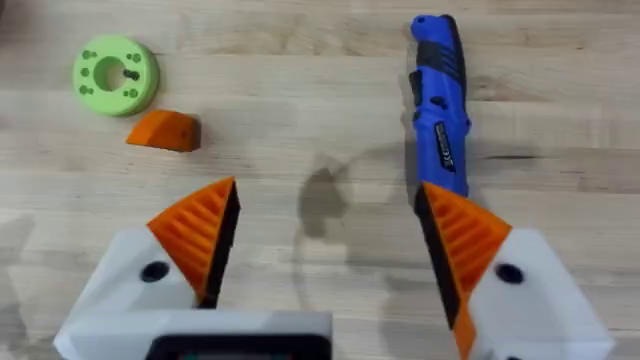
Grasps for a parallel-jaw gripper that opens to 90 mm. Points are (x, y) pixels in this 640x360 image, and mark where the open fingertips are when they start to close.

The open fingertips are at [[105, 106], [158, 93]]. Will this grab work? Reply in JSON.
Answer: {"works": false, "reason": "finger_hits_object"}

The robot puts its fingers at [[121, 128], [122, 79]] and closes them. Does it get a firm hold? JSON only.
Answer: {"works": true}

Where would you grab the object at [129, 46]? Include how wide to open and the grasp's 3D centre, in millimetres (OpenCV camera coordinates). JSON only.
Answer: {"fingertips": [[116, 32], [117, 75]], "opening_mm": 49, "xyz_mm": [-233, -136, 411]}

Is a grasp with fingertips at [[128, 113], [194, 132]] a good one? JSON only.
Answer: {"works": true}

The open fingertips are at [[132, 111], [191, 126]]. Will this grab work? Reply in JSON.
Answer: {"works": true}

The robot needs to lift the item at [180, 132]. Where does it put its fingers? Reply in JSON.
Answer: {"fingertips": [[139, 106], [159, 161]]}

